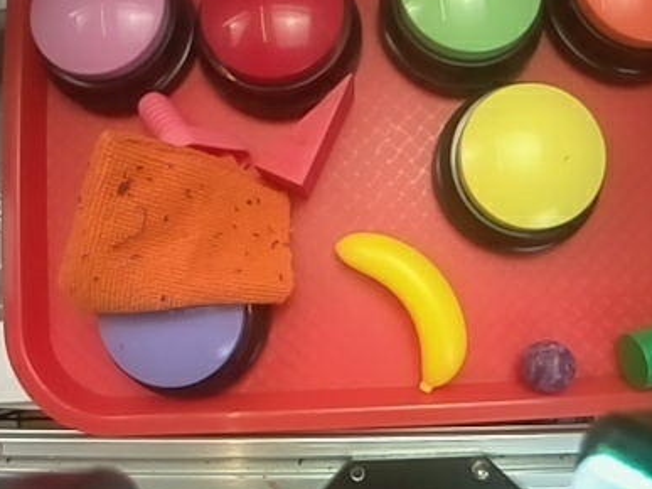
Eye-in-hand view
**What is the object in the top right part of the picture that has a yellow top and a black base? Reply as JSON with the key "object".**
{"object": "push button"}

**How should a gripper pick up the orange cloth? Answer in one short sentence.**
Pinch a fold or edge of the cloth and lift it gently.

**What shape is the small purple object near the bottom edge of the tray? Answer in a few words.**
Round, like a ball

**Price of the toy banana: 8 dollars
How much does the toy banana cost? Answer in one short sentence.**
The toy banana costs 8 dollars.

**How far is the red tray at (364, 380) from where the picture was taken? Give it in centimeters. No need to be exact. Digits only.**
28

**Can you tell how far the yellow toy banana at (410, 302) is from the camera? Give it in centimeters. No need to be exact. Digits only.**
28

